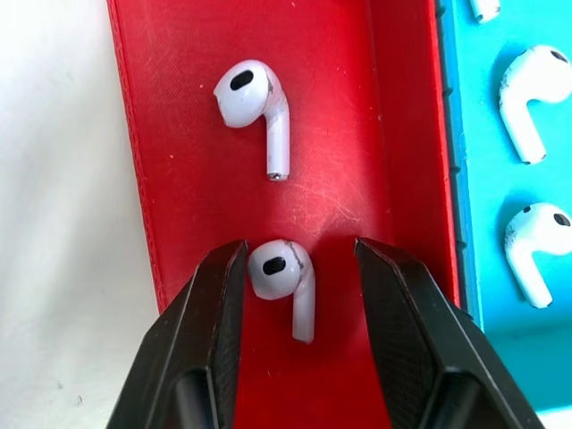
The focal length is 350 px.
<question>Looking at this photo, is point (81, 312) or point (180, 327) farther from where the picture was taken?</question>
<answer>point (81, 312)</answer>
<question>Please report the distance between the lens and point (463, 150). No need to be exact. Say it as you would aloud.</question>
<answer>ten centimetres</answer>
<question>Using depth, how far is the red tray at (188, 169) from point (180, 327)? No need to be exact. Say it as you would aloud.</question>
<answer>five centimetres</answer>
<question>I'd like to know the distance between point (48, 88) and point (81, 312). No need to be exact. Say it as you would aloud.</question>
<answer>six centimetres</answer>
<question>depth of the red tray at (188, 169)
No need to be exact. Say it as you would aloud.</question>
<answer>ten centimetres</answer>
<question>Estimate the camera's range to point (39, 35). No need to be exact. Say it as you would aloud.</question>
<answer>nine centimetres</answer>
